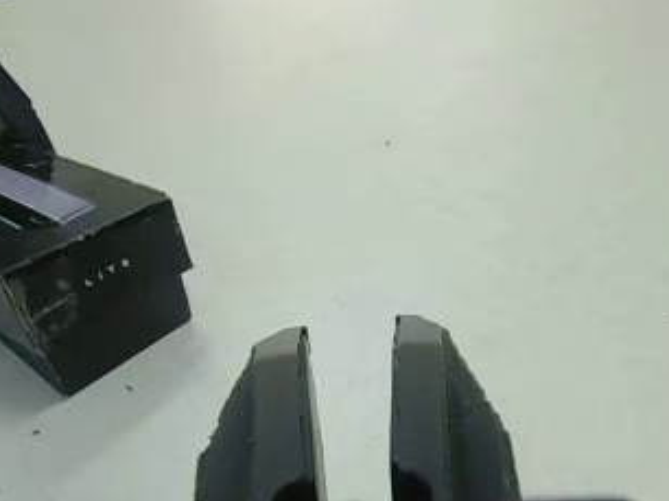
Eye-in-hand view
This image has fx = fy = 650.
> How much distance separates the camera from the spot at pixel [125, 458], in metres? Roughly is fine.
0.18
> How much distance separates the camera from the spot at pixel [409, 114], in metres? Roughly is fine.
0.34
> How much distance separates the camera from the spot at pixel [108, 145], in metres? Roughly is fine.
0.32
> How much distance separates the camera from the spot at pixel [160, 429], in metres? Roughly is fine.
0.19
